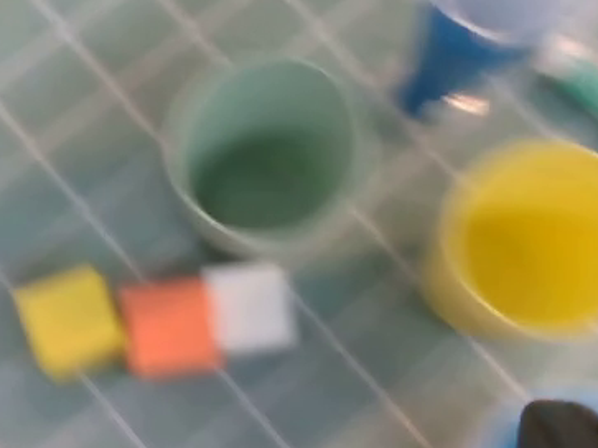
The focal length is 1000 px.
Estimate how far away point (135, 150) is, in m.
0.486
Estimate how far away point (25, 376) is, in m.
0.448
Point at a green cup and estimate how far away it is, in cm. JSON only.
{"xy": [267, 137], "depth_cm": 46.0}
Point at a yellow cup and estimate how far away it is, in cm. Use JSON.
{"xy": [542, 251], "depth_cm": 44.7}
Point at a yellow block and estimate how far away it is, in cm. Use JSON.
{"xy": [70, 318], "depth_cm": 41.6}
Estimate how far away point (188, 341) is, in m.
0.414
